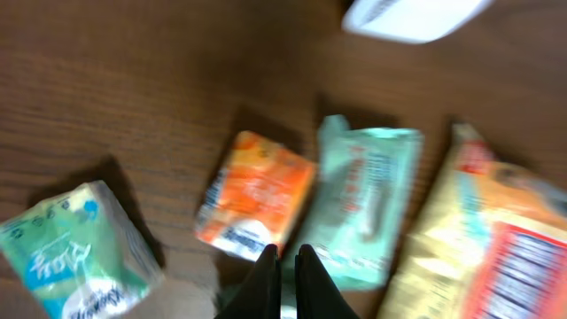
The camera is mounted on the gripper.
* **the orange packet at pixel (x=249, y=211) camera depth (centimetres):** 17
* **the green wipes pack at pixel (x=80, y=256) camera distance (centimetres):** 15
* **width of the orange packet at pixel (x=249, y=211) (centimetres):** 6
